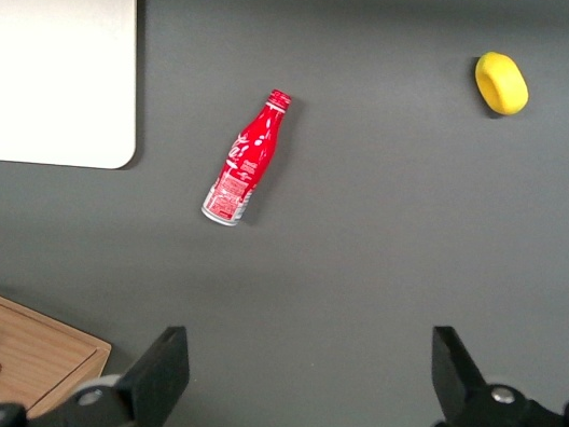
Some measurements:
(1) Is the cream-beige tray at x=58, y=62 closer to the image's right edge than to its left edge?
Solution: no
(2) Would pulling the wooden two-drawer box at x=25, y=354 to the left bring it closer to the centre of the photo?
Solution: no
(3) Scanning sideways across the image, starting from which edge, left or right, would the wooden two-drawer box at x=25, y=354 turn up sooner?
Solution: left
